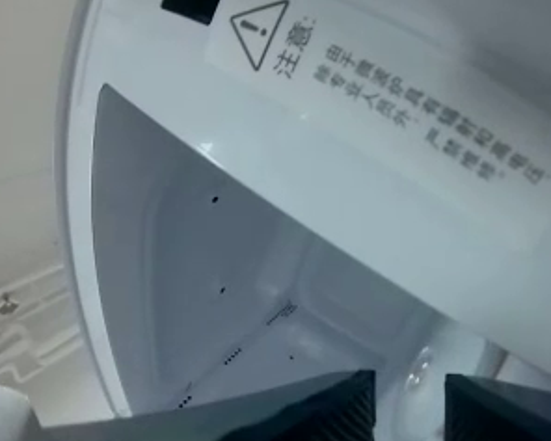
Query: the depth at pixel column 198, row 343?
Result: 0.262 metres
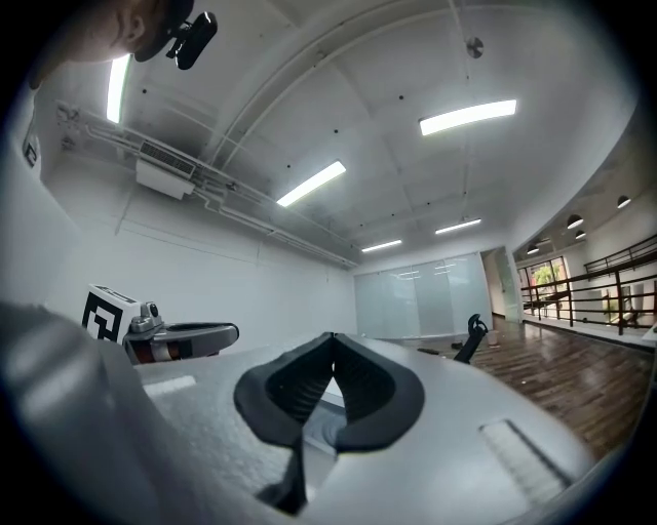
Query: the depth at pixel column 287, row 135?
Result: 1.903 metres
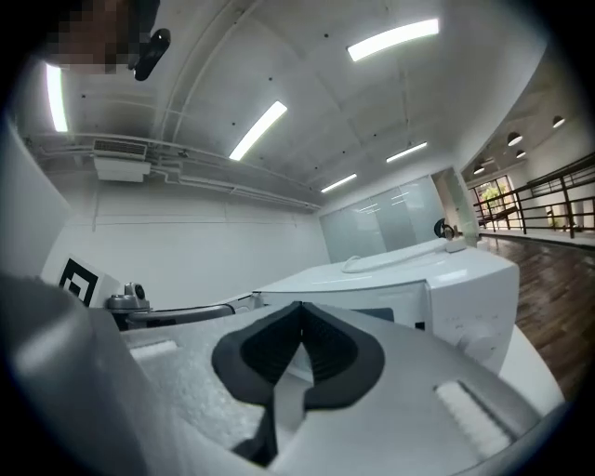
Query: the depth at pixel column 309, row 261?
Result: 4.434 metres
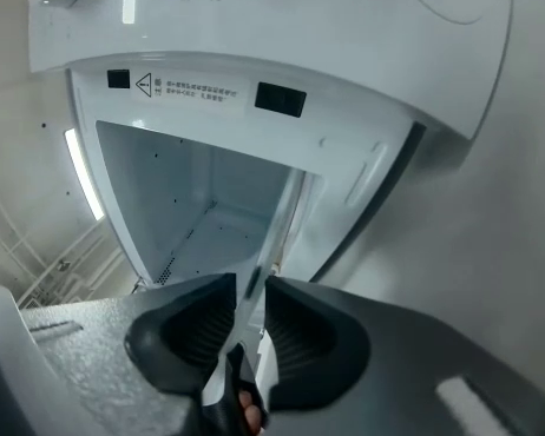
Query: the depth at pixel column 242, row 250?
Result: 0.397 metres
